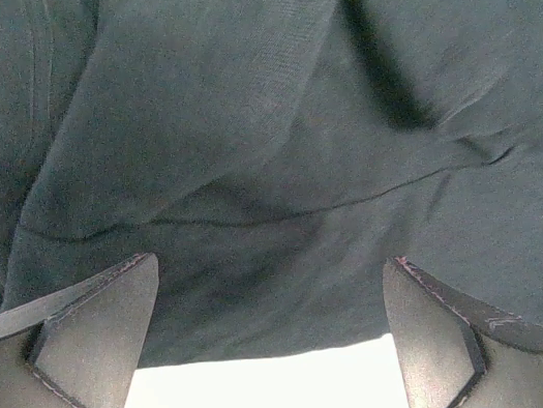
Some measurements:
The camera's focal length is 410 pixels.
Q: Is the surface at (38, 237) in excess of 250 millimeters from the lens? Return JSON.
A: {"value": false}
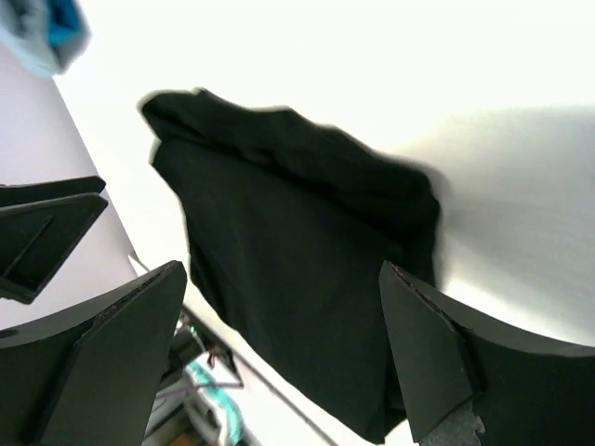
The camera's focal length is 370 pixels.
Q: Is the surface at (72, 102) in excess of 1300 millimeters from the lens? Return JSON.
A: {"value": false}
